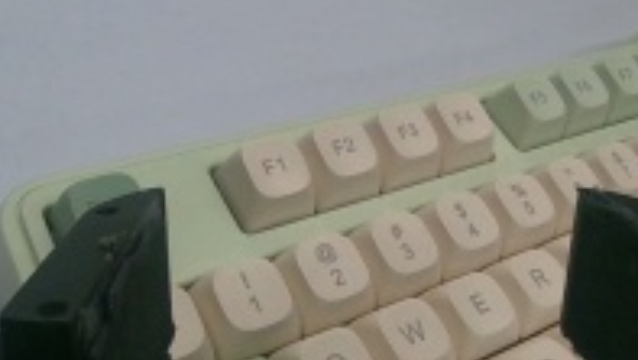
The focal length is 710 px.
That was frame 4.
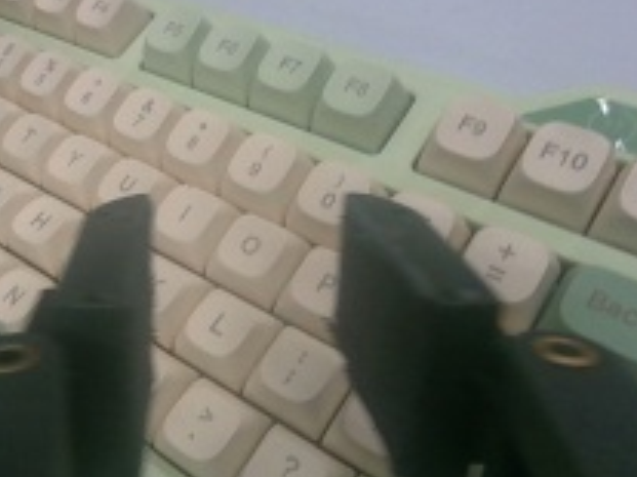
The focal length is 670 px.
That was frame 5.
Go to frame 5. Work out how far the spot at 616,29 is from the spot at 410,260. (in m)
0.167
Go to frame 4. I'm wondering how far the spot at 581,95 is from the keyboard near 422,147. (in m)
0.061
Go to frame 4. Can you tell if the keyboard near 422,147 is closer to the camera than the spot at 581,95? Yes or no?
Yes
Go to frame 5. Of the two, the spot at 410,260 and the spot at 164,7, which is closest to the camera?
spot at 410,260
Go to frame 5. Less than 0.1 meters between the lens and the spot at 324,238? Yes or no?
No
